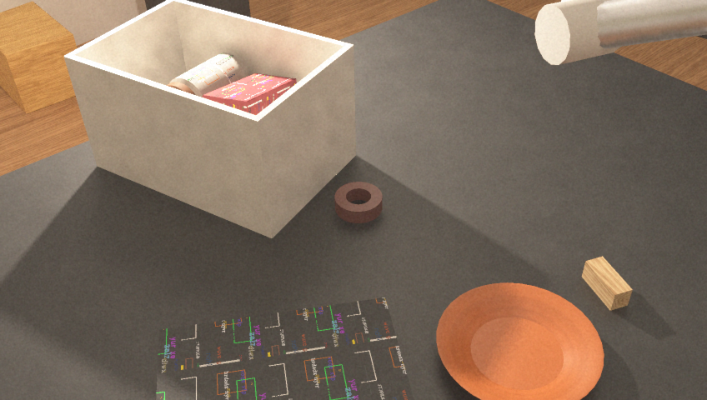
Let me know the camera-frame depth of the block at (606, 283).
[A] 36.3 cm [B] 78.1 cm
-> B
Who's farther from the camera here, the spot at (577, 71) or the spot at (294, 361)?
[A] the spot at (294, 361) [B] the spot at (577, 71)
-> B
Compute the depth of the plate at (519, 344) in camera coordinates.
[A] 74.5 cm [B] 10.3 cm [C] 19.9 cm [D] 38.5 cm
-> A
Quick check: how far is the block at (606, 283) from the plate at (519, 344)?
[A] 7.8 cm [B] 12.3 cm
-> B
